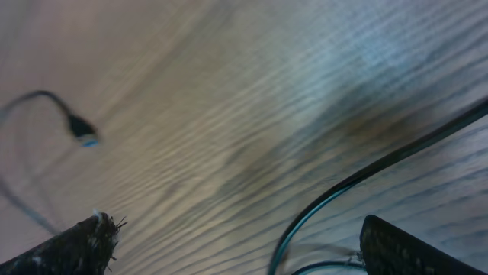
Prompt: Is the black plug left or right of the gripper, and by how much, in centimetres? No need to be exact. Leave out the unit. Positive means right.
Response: -17

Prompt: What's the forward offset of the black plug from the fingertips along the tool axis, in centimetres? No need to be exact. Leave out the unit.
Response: 17

